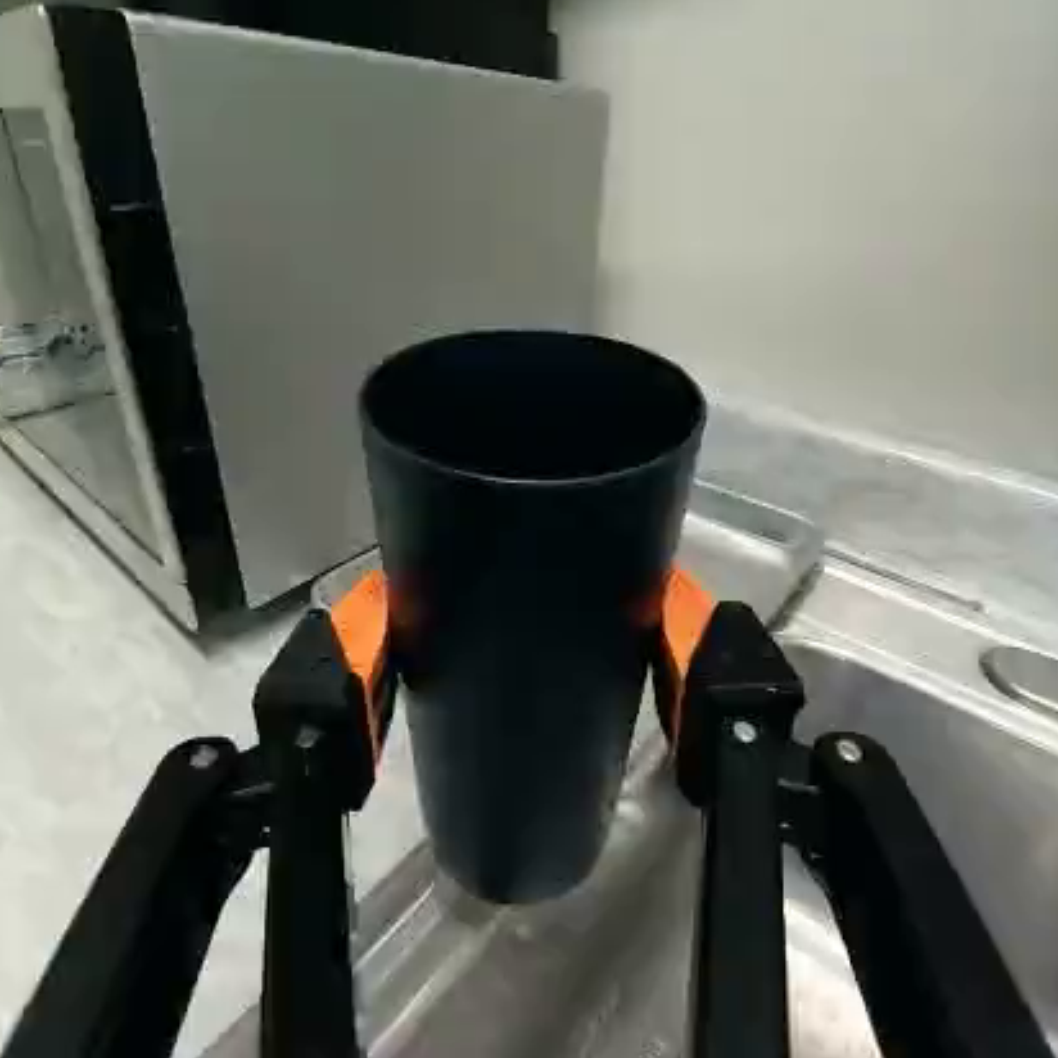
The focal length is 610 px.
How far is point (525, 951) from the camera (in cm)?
26.7
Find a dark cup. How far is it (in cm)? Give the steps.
Pixel: (527, 453)
Endpoints: (438, 859), (548, 332)
Apparent size = √((548 - 438)² + (859 - 332)²) = 538 px
Real size ≈ 15.6 cm
Distance = focal length × real size / apparent size = 610 × 15.6 / 538 = 17.7 cm
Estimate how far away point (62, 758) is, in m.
0.302
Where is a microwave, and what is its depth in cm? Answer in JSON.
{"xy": [178, 227], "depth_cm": 26.0}
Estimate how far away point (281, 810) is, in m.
0.107
